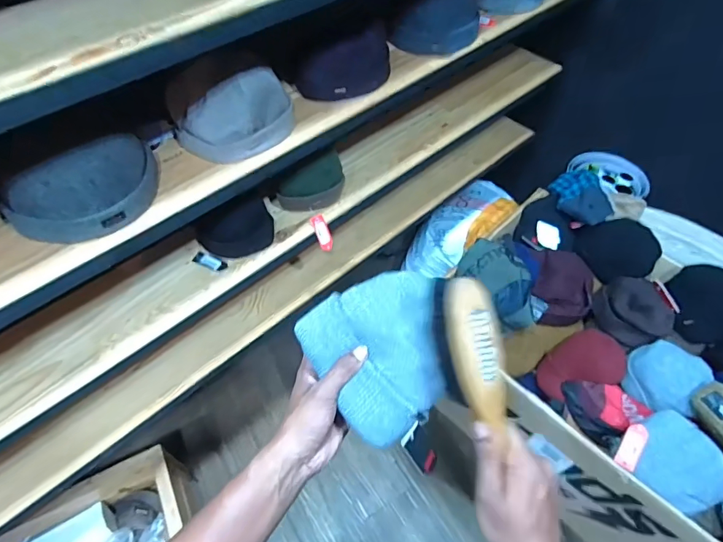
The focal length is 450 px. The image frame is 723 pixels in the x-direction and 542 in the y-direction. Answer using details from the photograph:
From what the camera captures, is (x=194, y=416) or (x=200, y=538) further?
(x=194, y=416)

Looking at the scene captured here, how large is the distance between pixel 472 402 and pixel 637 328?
0.691 m

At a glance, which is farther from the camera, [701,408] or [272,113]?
[701,408]

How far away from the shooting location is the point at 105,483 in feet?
3.878

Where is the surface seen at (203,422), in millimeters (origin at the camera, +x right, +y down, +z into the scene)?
(-543, 518, 1533)

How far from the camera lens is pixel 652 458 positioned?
0.744 m

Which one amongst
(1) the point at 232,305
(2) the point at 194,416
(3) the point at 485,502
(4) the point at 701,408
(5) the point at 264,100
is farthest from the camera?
(2) the point at 194,416

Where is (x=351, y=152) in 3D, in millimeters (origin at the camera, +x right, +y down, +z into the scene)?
(-24, -277, 1039)

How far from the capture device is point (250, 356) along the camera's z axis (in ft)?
5.130

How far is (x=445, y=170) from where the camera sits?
1375 mm

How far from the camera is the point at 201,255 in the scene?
0.873m

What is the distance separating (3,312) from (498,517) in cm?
61.0

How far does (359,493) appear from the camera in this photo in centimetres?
144.1

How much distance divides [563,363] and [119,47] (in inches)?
35.83

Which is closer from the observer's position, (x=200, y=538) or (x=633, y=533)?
(x=200, y=538)

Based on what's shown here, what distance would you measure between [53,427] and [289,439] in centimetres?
71.8

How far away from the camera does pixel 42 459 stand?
0.872 metres

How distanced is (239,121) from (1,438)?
0.606 metres

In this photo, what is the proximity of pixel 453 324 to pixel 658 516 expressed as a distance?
63.6cm

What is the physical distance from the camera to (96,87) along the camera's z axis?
45.8 cm

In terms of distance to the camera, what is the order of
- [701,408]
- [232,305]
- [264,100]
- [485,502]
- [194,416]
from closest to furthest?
[485,502]
[264,100]
[701,408]
[232,305]
[194,416]

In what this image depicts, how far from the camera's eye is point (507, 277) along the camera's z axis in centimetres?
84.7

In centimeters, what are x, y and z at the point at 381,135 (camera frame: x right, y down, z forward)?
(4.8, -33.2, 108.2)
